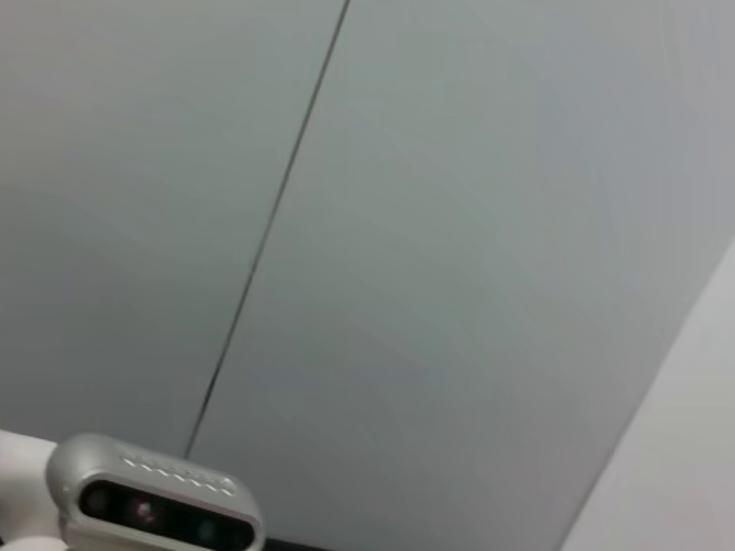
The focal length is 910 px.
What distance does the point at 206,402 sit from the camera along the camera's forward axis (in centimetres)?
80.5

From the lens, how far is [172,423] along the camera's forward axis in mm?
813

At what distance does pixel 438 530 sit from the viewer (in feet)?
2.944

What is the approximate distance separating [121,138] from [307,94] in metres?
0.146

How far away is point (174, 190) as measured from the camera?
72.2 cm

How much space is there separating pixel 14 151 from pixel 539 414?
506 millimetres

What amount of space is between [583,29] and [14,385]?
21.65 inches

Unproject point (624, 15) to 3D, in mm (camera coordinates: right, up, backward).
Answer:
(197, 200, -703)

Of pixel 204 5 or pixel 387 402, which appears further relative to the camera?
pixel 387 402

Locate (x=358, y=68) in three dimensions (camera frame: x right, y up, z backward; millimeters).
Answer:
(-7, 158, -696)

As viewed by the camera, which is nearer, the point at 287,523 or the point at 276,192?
the point at 276,192

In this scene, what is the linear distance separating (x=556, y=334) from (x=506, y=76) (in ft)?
0.788

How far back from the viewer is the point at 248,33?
2.220ft

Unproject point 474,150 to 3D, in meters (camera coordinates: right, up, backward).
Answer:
(0.086, 0.101, -0.734)

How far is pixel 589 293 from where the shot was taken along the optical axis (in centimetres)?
80.2

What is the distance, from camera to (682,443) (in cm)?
80.0

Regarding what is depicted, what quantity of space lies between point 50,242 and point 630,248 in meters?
0.481

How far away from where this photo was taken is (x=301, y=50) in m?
0.686

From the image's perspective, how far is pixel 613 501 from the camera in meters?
0.861

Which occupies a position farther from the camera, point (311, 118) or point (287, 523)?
point (287, 523)

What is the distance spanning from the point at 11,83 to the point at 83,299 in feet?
0.597
